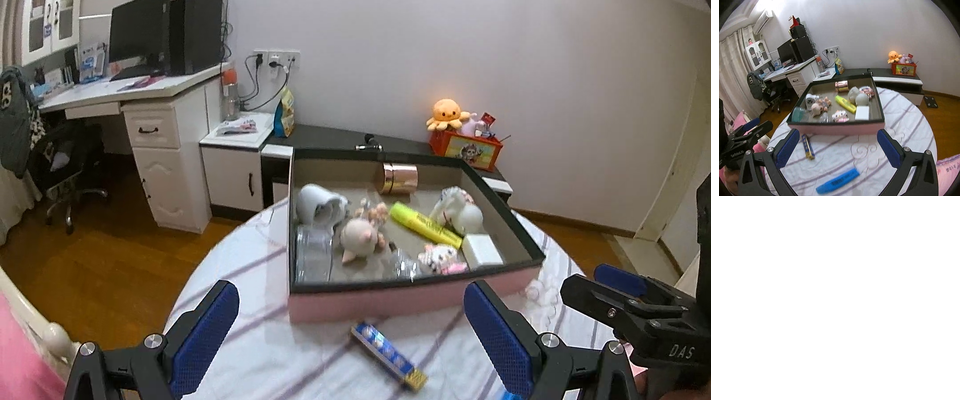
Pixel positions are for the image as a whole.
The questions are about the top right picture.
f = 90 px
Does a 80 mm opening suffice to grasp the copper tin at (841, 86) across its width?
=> Yep
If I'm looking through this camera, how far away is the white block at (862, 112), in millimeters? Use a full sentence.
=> The z-distance from the camera to the white block at (862, 112) is 251 mm.
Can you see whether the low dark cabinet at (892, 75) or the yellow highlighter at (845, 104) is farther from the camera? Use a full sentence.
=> Ranking the low dark cabinet at (892, 75) and the yellow highlighter at (845, 104) by depth, the farther comes out as the low dark cabinet.
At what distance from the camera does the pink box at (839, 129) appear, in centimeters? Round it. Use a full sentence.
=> The camera sees the pink box at (839, 129) at a depth of 22 cm.
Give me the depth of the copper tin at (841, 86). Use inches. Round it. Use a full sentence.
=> The z-distance from the camera to the copper tin at (841, 86) is 14 in.
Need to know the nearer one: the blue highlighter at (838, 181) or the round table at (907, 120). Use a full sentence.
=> Looking at the blue highlighter at (838, 181) and the round table at (907, 120), the camera sits closer to the blue highlighter.
